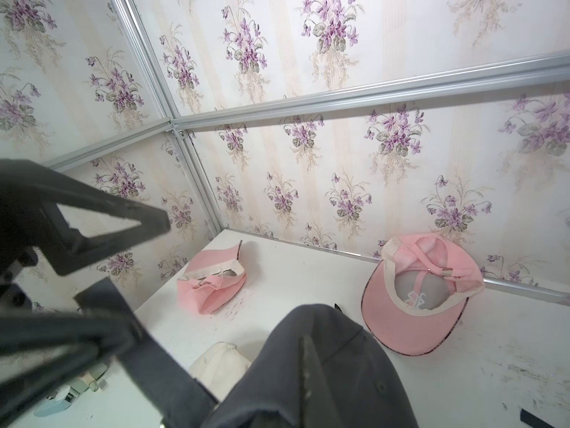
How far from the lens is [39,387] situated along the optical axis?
0.313ft

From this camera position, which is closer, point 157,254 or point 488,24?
point 488,24

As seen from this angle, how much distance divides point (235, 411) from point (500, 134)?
0.543m

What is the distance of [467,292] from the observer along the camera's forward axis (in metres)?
0.441

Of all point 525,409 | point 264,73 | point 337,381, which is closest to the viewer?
point 337,381

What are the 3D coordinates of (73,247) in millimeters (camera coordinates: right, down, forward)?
(-130, 19, 153)

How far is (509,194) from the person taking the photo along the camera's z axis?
1.431 feet

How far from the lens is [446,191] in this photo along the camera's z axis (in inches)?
19.46

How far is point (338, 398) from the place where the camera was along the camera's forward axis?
0.241 ft

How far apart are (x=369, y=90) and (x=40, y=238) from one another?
1.523 ft

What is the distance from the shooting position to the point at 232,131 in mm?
712

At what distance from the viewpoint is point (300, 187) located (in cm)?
68.8

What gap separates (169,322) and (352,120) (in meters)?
0.639

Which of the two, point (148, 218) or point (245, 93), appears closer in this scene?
point (148, 218)

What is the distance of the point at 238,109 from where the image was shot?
61.9 cm

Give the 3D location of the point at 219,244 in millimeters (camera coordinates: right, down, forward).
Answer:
(-233, 100, 867)

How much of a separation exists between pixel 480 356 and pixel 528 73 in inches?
16.40
